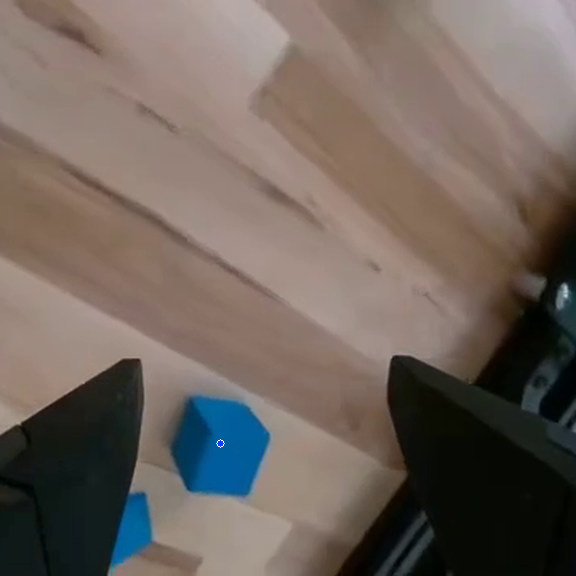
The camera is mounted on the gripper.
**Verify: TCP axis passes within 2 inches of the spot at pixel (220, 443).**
no

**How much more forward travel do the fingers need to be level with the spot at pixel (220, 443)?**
Around 3.3 inches to go.

